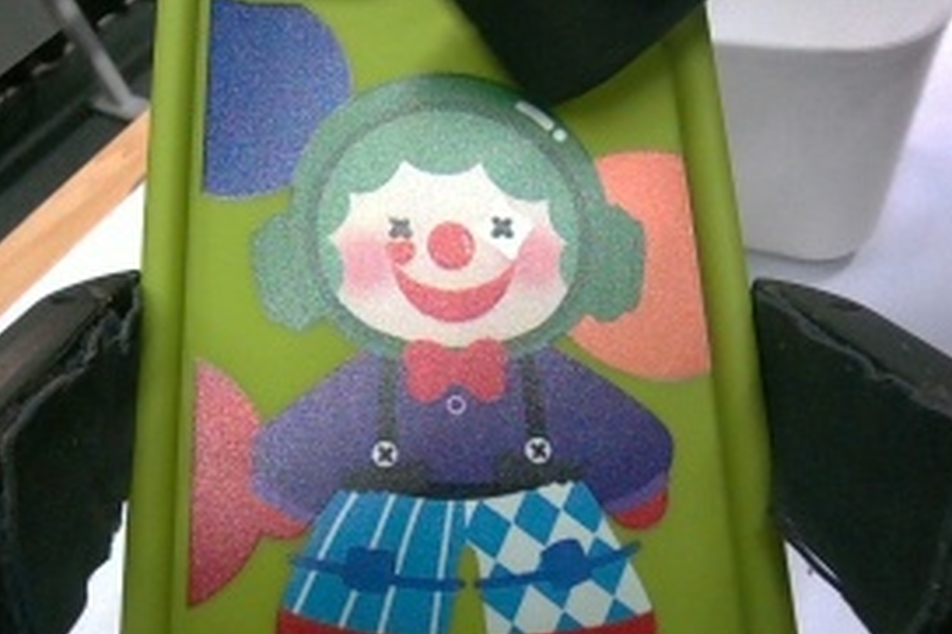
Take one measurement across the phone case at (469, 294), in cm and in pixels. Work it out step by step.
Actual size ≈ 6.6 cm
Edges: (145, 294), (743, 294)
Size in the image = 743 − 145 = 598 px
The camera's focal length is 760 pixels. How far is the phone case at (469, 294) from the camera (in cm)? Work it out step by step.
Depth = focal length × actual size / size in the image = 760 × 6.6 / 598 = 8.4 cm
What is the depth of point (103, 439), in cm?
7.6
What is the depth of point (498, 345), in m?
0.08
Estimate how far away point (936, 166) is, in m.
0.28
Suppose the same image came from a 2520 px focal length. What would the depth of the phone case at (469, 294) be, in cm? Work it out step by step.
Depth = focal length × actual size / size in the image = 2520 × 6.6 / 598 = 27.8 cm
